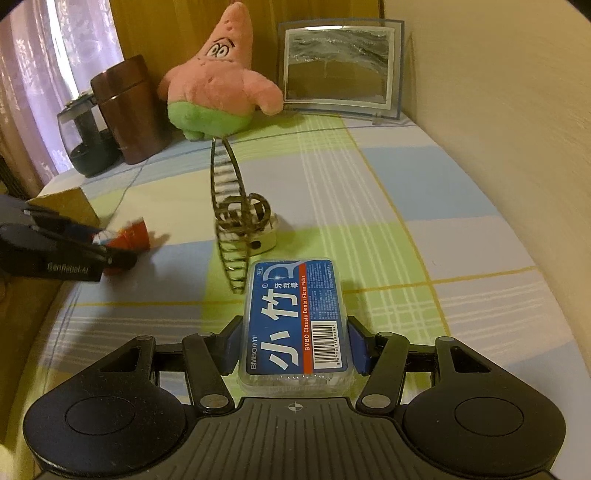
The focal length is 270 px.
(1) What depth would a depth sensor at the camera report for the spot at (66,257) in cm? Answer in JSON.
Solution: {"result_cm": 13.5}
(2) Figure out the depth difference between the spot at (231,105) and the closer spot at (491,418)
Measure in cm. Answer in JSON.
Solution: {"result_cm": 31.9}
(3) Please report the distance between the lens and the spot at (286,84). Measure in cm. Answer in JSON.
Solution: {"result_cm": 41.6}
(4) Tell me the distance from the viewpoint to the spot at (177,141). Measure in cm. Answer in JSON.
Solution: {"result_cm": 45.0}
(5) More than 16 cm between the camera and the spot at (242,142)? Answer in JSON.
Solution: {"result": true}
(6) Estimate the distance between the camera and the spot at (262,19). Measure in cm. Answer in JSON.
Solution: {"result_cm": 35.4}
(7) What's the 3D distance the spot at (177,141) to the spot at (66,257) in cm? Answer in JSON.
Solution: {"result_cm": 38.6}
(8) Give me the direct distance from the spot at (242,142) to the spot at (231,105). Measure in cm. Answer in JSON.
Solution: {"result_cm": 6.2}
